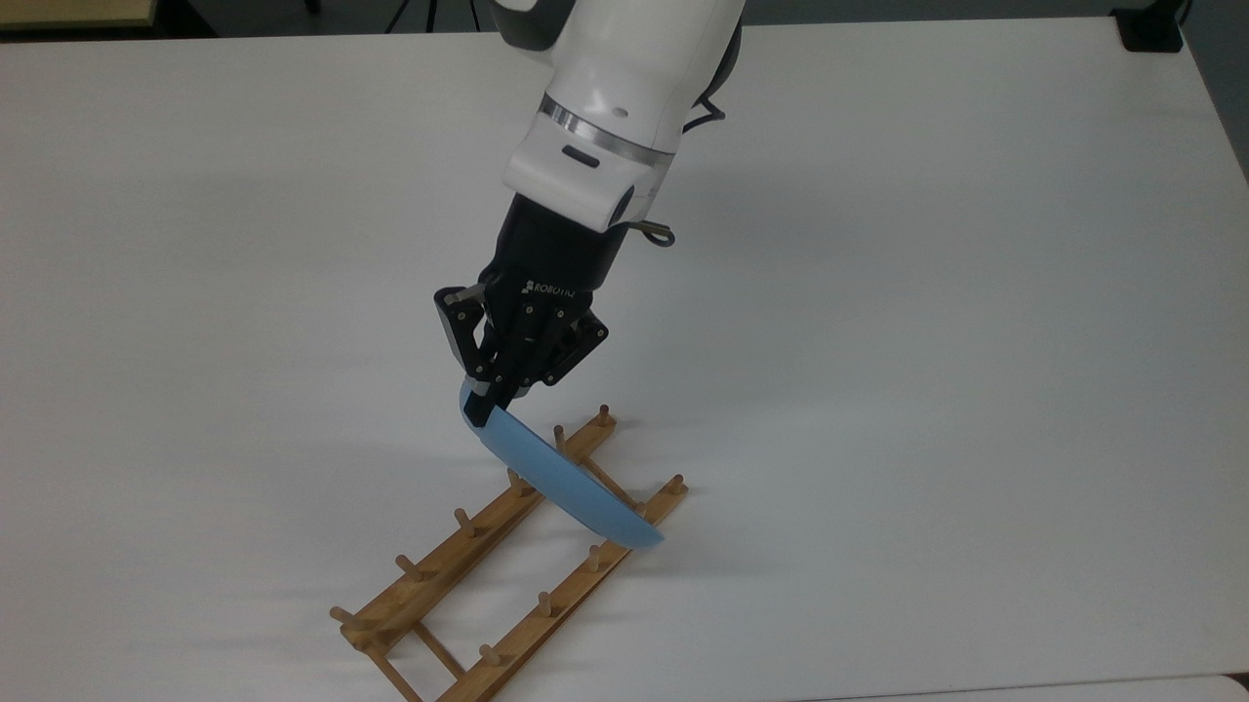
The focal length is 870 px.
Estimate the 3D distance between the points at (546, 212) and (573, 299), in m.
0.079
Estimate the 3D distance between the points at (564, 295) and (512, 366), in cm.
5.9
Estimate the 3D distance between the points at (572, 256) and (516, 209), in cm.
4.7
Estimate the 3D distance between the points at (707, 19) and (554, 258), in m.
0.161
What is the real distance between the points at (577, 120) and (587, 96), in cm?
1.5
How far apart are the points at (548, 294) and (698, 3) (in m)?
0.200
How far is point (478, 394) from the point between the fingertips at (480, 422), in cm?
2.9
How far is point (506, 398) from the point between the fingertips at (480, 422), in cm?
3.1
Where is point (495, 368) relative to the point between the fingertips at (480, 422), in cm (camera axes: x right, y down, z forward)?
1.5, -3.9, -3.4
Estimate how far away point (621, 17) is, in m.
0.472
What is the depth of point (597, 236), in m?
0.525
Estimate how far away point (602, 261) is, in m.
0.540
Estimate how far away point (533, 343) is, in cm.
59.1
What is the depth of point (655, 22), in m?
0.468
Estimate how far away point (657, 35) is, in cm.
47.0
